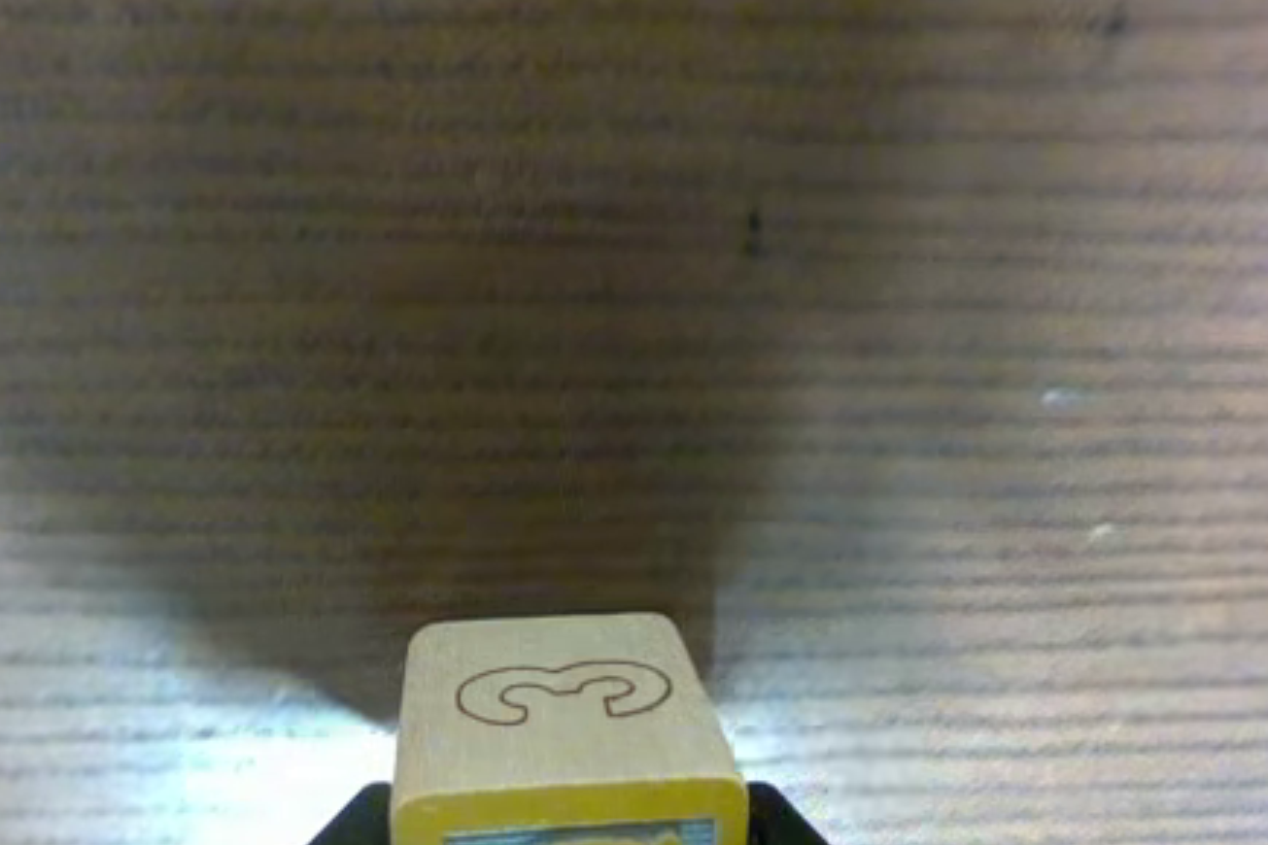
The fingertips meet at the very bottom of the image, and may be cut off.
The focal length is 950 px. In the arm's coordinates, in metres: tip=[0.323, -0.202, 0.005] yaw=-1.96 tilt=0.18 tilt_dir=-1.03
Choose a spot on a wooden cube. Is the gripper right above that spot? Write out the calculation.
Wooden cube: at (569, 744)
Spot straight below the gripper: (545, 841)
Error right in the image ~ 0.000 m
Error up in the image ~ 0.017 m
Image right, in the arm's axes = (cos(yaw), sin(yaw)) = (cos(-1.96), sin(-1.96)) = (-0.379, -0.925)
Image up, in the arm's axes = (-sin(yaw), cos(yaw)) = (0.925, -0.379)
Move = error right * image right + error up * image up = 0.000 * (-0.379, -0.925) + 0.017 * (0.925, -0.379) = (0.016, -0.006) m
Goal = tip + move = (0.323, -0.202) + (0.016, -0.006) = (0.339, -0.208) m
Length of the move = sqrt(0.016**2 + (-0.006)**2) = 0.017 m
Lined up (within 0.02 m)? 0.017 < 0.02, so yes
